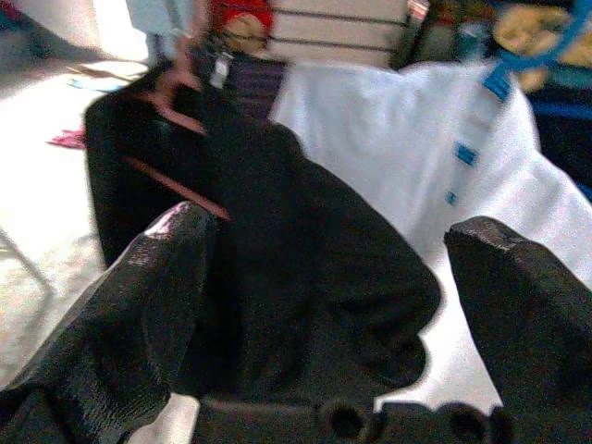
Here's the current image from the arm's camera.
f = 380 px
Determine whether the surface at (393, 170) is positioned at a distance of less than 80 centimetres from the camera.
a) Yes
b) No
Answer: a) Yes
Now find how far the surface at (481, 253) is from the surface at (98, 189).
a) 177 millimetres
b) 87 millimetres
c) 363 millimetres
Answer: c) 363 millimetres
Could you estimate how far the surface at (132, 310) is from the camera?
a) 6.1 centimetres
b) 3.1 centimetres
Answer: a) 6.1 centimetres
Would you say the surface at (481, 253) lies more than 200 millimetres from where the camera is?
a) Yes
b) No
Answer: b) No
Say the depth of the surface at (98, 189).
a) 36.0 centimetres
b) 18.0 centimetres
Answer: a) 36.0 centimetres
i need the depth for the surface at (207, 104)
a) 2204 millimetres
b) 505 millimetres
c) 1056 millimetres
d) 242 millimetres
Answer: d) 242 millimetres
